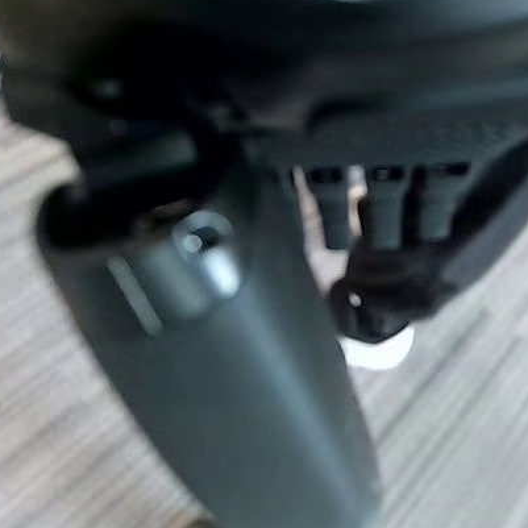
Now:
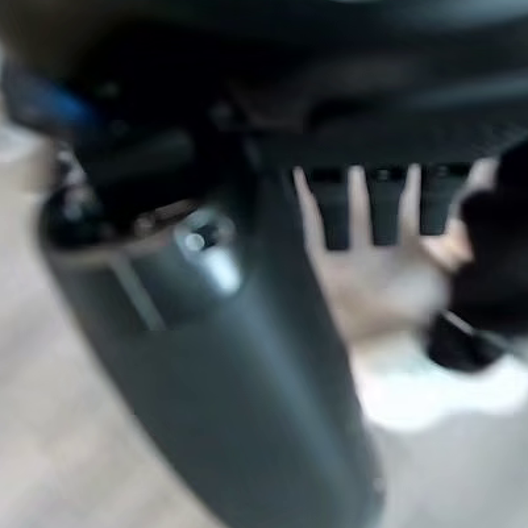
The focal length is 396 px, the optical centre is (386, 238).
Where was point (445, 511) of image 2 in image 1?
hidden
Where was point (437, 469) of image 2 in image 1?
hidden
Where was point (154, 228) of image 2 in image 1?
on the gripper
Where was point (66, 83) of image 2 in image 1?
on the gripper
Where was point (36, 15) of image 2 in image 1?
on the gripper
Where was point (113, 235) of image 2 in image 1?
on the gripper
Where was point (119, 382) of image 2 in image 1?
on the gripper
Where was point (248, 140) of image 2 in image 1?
on the gripper
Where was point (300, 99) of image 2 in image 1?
on the gripper
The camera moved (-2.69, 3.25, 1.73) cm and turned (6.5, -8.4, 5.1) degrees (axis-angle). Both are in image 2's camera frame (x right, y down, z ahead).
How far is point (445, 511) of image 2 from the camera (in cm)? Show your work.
Same point in image 1: hidden, so can't triangulate
Depth by eye ≈ 51.4 cm
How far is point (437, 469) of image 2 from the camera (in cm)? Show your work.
Same point in image 1: hidden, so can't triangulate
Depth by eye ≈ 54.2 cm
